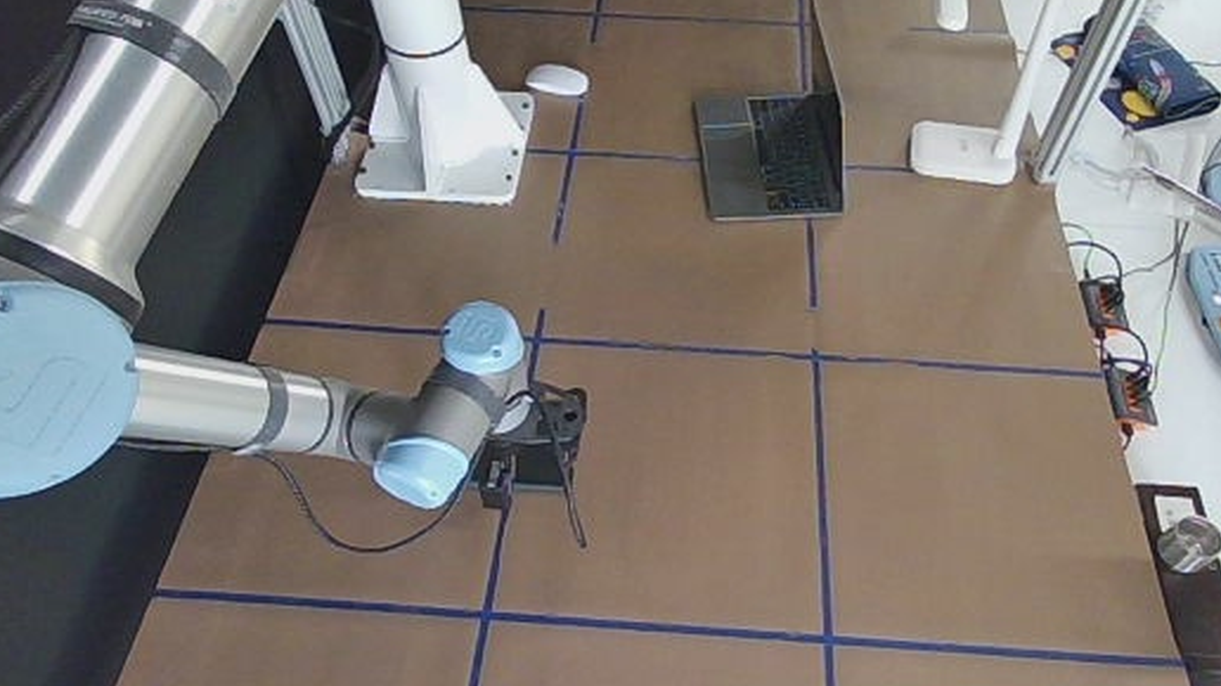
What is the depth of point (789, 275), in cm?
132.4
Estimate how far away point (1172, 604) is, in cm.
104.9
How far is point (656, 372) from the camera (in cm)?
122.3
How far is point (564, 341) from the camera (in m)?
1.256
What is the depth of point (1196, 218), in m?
1.531
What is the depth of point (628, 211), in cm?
140.3
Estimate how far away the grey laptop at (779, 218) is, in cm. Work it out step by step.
Edges: (715, 221), (843, 214)
Real size ≈ 20.5 cm
Size in the image = √((843 - 715)² + (221 - 214)²) = 128 px
Focal length ≈ 870 px
Depth = focal length · real size / size in the image = 870 · 20.5 / 128 = 139.3 cm
